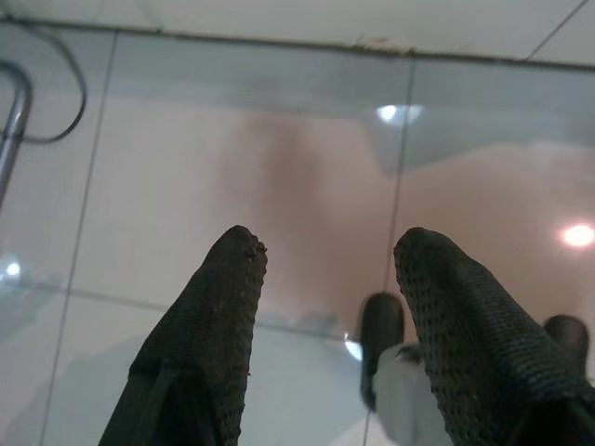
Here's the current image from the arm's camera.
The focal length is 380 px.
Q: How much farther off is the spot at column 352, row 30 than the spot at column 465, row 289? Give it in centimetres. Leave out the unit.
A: 50.0
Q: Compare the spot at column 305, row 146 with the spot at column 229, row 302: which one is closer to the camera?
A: spot at column 229, row 302
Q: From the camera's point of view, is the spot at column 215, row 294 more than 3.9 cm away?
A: yep
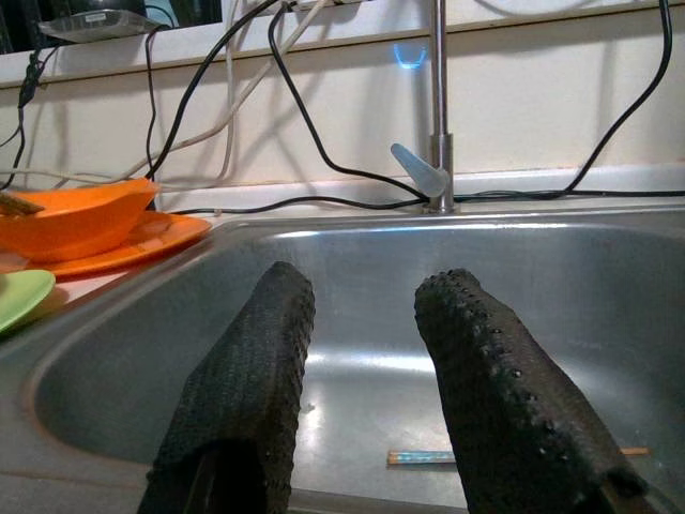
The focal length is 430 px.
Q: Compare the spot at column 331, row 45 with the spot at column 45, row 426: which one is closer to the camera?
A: spot at column 45, row 426
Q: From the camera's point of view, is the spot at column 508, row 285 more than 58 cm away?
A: nope
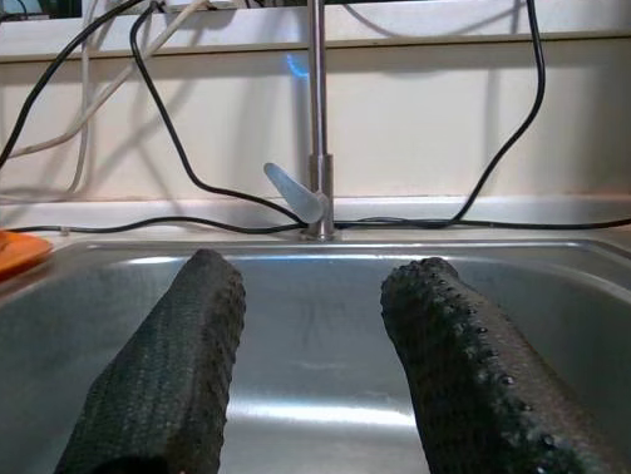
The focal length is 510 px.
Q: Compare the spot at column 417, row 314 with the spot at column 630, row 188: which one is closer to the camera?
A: spot at column 417, row 314
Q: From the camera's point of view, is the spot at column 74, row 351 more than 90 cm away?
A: nope
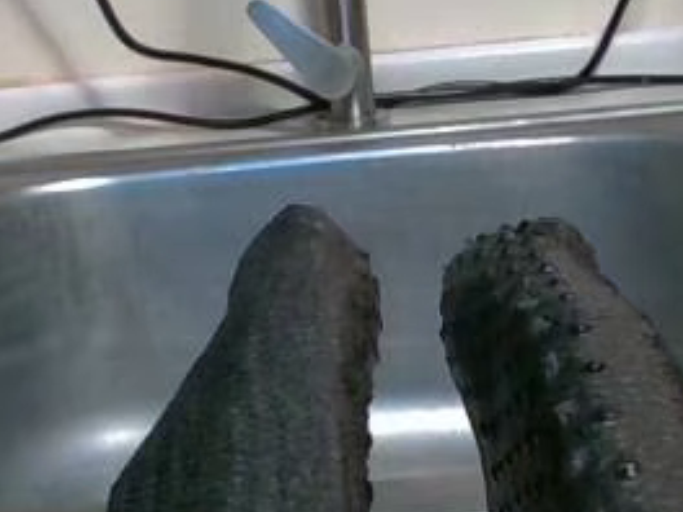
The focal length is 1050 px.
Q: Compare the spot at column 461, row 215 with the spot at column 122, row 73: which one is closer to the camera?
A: spot at column 461, row 215
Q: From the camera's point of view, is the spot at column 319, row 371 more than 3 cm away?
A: yep
